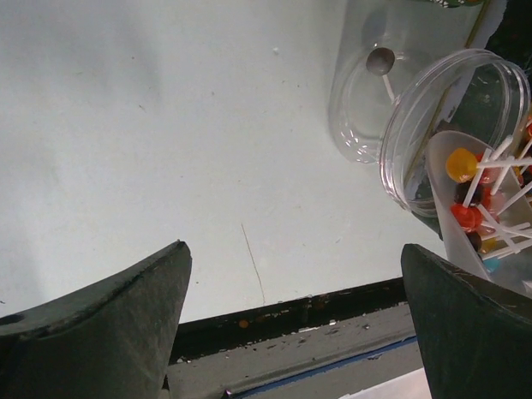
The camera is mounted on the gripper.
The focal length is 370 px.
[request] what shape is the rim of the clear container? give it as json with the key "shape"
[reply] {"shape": "round"}
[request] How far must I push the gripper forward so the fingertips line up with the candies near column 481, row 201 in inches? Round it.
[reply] 1 inch
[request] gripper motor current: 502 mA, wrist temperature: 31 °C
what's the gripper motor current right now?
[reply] 502 mA
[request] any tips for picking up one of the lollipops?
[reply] pinch it gently by the stick
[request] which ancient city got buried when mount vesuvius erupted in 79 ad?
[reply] pompeii was buried by the eruption, along with nearby herculaneum.
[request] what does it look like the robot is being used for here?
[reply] it seems to be moving lollipops between a clear jar and a white container.
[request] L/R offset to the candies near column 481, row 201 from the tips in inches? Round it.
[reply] right 3 inches
